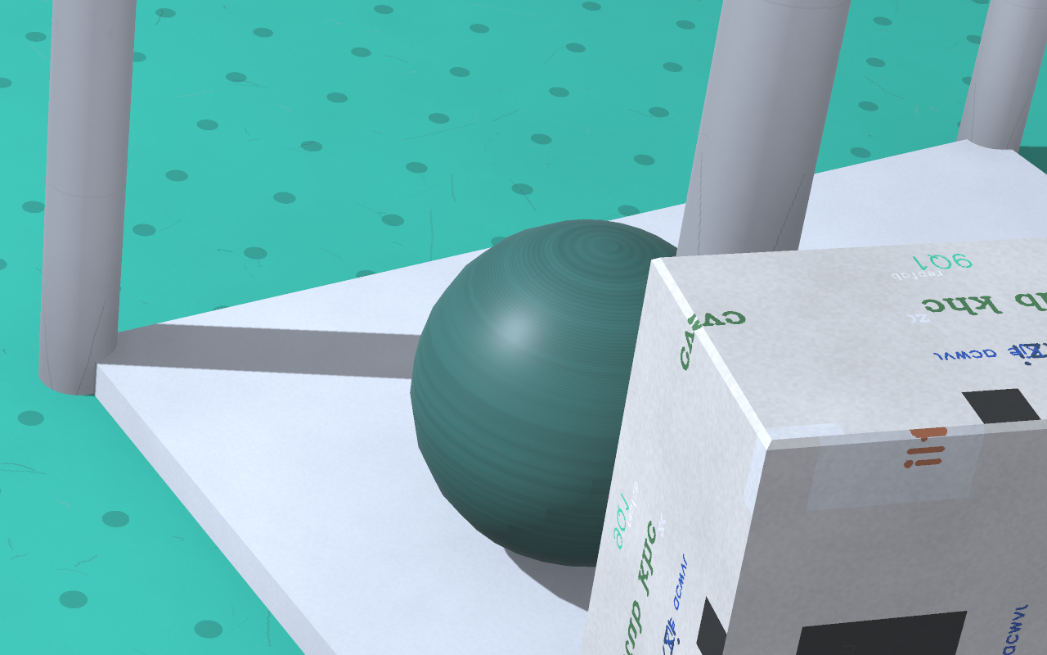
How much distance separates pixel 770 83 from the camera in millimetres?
357

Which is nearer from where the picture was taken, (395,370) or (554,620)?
(554,620)

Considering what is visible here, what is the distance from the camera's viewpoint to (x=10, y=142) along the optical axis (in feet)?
2.191

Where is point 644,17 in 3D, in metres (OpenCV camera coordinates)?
(0.034, -0.086, 0.768)

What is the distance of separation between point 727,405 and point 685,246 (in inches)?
2.30

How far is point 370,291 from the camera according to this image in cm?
61.8

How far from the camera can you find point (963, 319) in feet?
1.111

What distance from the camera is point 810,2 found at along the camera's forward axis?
0.351 metres

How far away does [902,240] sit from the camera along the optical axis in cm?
66.7

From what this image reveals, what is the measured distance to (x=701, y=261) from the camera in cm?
34.2

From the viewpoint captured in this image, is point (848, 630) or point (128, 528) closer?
point (848, 630)

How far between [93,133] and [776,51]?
0.750ft

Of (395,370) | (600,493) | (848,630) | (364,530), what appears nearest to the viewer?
(848,630)

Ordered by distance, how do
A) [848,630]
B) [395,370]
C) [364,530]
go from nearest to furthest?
[848,630] → [364,530] → [395,370]

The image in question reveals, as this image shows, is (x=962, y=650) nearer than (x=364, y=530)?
Yes

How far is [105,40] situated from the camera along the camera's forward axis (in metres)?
0.540

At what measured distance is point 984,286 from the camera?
34.6 centimetres

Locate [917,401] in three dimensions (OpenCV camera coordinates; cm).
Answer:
(4.6, 0.9, 32.2)

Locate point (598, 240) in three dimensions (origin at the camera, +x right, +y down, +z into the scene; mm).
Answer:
(14, -16, 518)

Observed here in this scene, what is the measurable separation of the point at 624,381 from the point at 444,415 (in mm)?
36

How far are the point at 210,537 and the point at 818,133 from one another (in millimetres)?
221

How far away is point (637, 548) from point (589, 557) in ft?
0.556

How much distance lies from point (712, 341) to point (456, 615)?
209 millimetres
